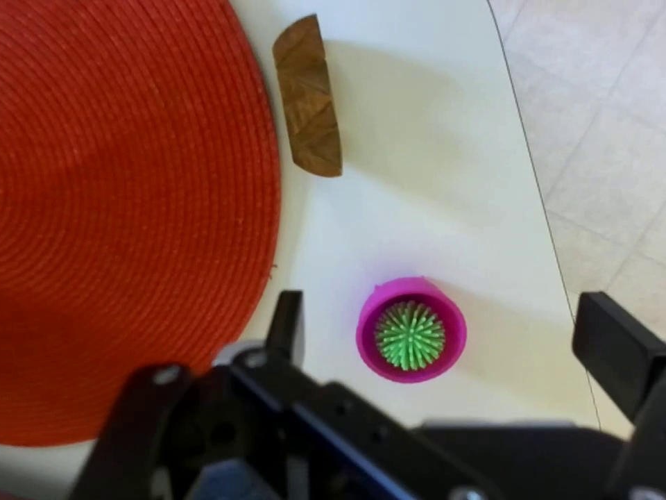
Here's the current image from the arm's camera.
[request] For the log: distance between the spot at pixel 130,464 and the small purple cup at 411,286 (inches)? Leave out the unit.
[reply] 8.3
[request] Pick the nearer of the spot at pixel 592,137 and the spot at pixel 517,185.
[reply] spot at pixel 517,185
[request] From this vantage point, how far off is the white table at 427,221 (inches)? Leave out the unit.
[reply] 11.6
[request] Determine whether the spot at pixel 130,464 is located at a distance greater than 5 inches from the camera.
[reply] nope
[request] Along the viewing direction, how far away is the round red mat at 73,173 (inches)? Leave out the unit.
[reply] 11.2
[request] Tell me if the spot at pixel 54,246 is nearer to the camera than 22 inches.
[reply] yep
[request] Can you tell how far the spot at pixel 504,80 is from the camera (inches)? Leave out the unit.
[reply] 10.4
